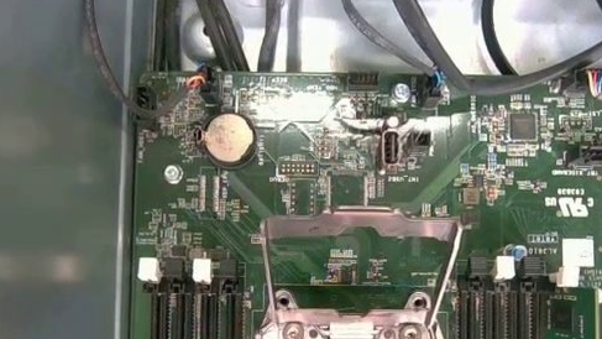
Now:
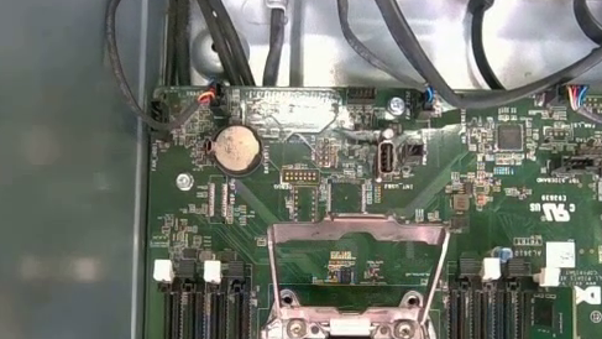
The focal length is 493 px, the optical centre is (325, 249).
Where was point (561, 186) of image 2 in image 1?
[579, 178]
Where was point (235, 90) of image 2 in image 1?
[228, 76]
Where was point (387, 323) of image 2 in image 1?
[391, 327]
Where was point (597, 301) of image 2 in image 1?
out of view
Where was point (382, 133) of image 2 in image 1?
[386, 121]
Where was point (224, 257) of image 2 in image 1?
[215, 256]
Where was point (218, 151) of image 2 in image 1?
[209, 141]
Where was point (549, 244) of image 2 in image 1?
[566, 241]
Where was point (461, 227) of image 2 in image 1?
[471, 222]
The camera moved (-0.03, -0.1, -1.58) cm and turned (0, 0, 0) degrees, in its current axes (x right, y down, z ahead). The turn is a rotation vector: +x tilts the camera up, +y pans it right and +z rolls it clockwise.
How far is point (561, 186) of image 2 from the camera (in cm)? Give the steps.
Same point in image 1: (579, 178)
Lens distortion: small
Without the rotation = (579, 178) rotated by (0, 0, 0) degrees = (579, 178)
Parallax in x = 579 - 561 = 18 px
Pixels from centre = 579 - 325 = 254 px
Depth = (focal length * move right - pixels from centre * move ahead) / parallax = (493 * (-0.03) - 254 * (-1.58)) / 18 = (-14.79 - (-401.32)) / 18 = 386.53 / 18 = 21.5 cm
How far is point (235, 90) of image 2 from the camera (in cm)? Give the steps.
Same point in image 1: (228, 76)
Lens distortion: small
Without the rotation = (228, 76) rotated by (0, 0, 0) degrees = (228, 76)
Parallax in y = 76 - 90 = -14 px
Pixels from centre = 76 - 249 = -173 px
Depth = (focal length * move down - pixels from centre * move ahead) / parallax = (493 * (-0.1) - (-173) * (-1.58)) / (-14) = (-49.3 - 273.34) / (-14) = -322.64 / (-14) = 23.0 cm
